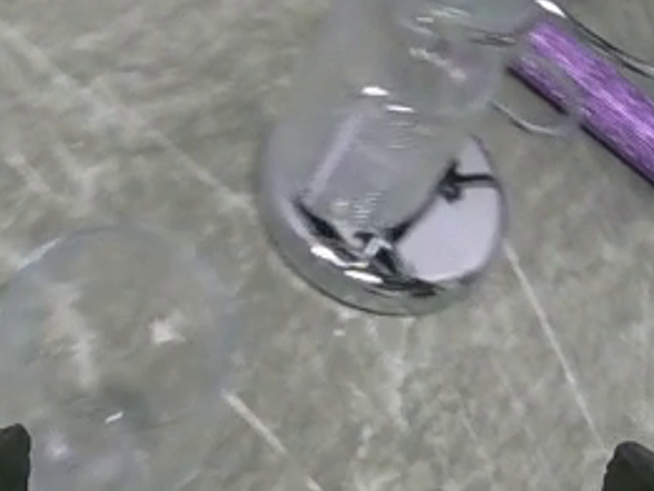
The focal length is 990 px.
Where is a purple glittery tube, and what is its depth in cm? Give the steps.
Position in the image: (620, 118)
Edges: (602, 141), (641, 93)
Size in the image = sqrt((641 - 602)^2 + (141 - 93)^2) = 62 px
Physical size: about 3.9 cm
Distance from the camera = focal length * physical size / size in the image = 990 * 3.9 / 62 = 62.3 cm
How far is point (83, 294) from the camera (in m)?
0.48
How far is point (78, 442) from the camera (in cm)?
44.9
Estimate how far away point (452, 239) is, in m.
0.55
